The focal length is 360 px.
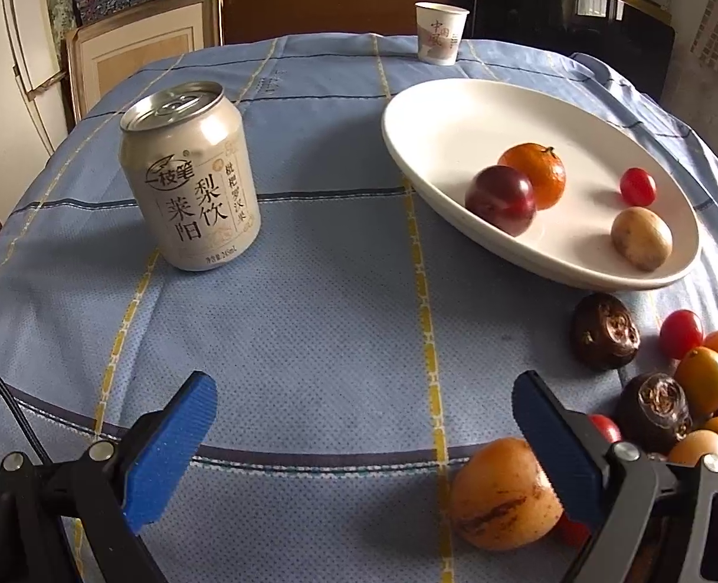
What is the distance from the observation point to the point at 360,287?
7.38 inches

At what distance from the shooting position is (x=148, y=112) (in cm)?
13.5

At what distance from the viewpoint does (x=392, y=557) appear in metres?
0.110

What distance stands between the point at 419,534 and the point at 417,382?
67 millimetres

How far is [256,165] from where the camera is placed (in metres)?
0.255

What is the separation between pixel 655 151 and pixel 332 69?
41.7cm

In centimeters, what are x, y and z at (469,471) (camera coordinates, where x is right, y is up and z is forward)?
(3.8, -6.3, 11.2)

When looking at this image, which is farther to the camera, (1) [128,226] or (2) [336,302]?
(1) [128,226]

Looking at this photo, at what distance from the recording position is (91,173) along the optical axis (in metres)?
0.250

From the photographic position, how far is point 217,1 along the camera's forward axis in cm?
83.8

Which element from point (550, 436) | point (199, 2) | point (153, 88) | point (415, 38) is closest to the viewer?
point (550, 436)

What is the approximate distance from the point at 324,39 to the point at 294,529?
0.600 m

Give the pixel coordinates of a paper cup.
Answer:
(440,32)

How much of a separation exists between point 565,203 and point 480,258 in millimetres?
95

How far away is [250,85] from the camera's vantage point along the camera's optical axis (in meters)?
0.359

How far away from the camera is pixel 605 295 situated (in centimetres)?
16.0

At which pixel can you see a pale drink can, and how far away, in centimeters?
(189, 175), 14.1 centimeters

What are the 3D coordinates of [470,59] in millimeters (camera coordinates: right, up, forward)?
(167, 346, 443)

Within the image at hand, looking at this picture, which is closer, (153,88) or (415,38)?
(153,88)
